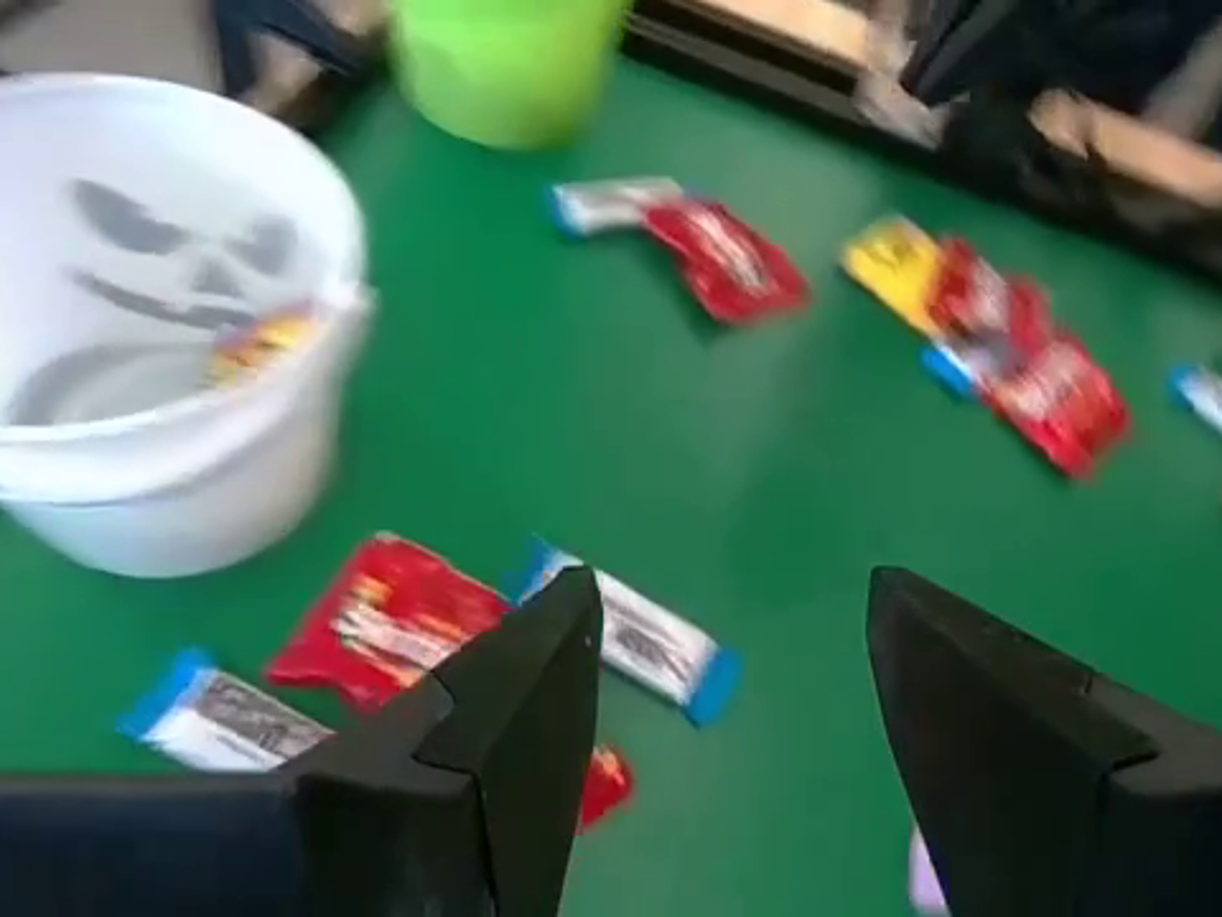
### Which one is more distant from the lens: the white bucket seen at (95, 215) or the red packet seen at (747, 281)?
I'd go with the red packet.

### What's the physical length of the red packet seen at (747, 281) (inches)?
Around 3.5 inches long.

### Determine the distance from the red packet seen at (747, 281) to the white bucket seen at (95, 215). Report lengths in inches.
Around 11.5 inches, point to point.

